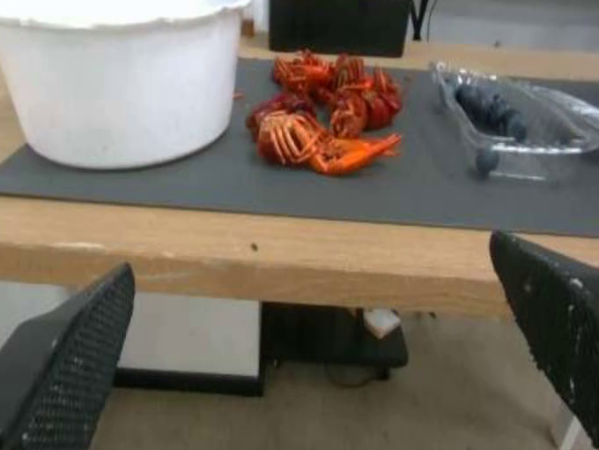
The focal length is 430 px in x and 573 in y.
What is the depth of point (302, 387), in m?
1.240
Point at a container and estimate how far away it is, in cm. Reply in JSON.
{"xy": [120, 64], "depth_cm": 30.9}
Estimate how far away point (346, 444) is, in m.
1.113
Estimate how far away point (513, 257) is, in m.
0.107
